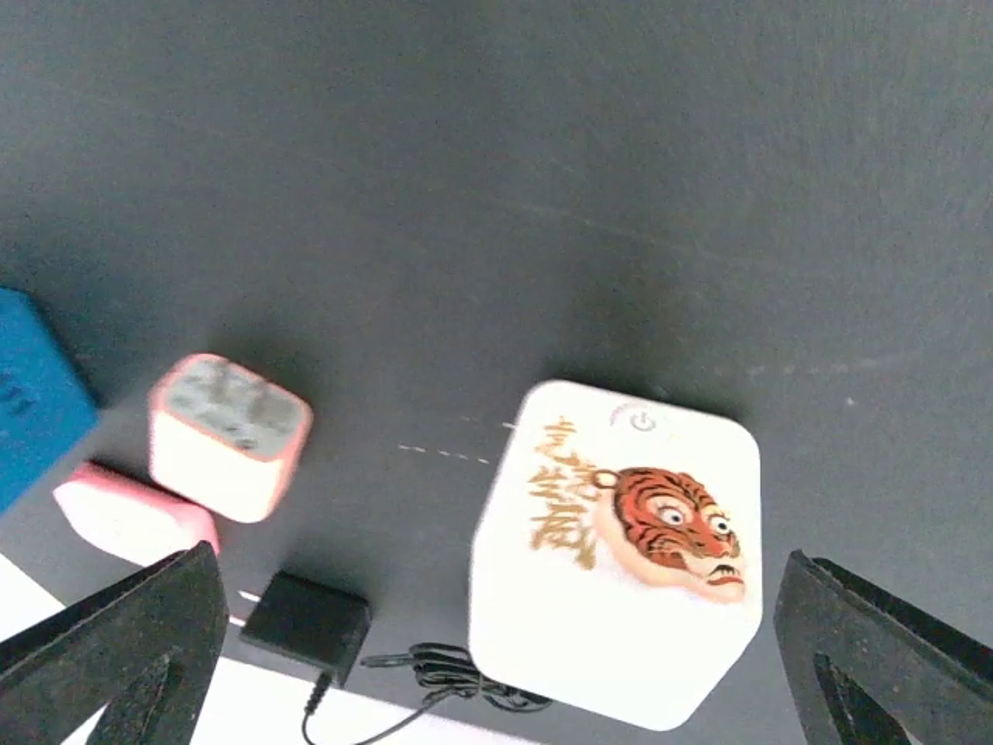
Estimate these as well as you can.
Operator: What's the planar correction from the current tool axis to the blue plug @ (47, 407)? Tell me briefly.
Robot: Shift 6.3 inches to the left and 1.1 inches down.
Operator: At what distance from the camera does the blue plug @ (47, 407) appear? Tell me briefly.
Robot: It's 8.3 inches away.
